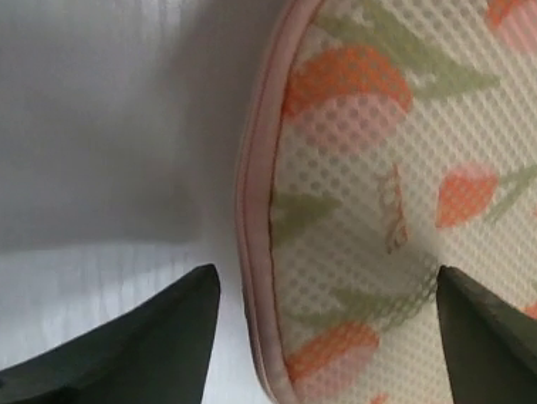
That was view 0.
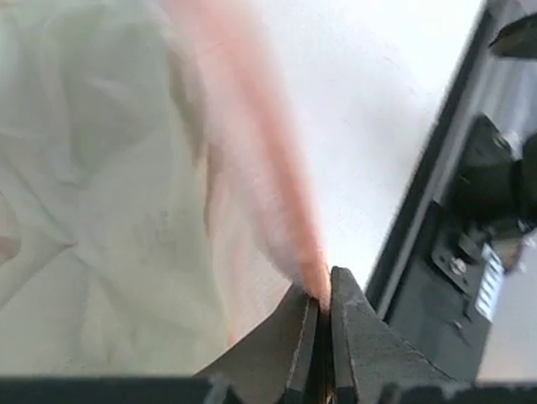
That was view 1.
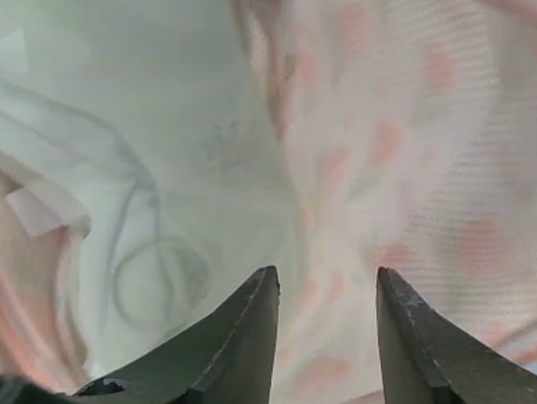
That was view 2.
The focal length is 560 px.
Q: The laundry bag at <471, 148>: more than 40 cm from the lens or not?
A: No.
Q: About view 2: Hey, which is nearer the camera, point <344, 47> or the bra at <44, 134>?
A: Point <344, 47>.
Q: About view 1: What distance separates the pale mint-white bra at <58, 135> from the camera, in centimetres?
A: Approximately 30 cm.
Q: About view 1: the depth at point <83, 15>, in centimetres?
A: Approximately 32 cm.
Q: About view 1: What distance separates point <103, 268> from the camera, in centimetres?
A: Approximately 30 cm.
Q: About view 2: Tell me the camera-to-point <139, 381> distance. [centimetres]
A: Approximately 8 cm.
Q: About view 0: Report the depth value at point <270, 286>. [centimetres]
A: Approximately 12 cm.
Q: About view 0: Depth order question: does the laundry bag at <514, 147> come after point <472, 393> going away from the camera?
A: Yes.
